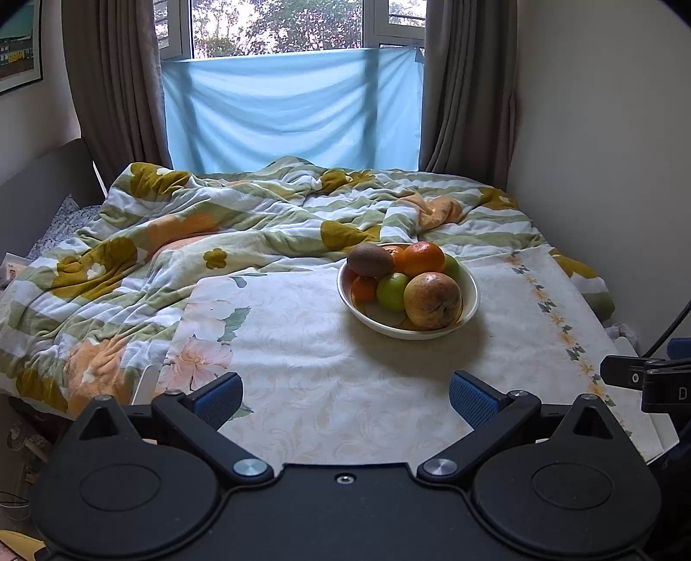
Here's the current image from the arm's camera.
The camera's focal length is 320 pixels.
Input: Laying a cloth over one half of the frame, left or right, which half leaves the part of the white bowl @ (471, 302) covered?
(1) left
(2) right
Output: (2) right
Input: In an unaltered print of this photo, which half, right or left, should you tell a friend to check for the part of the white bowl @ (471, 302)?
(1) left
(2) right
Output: (2) right
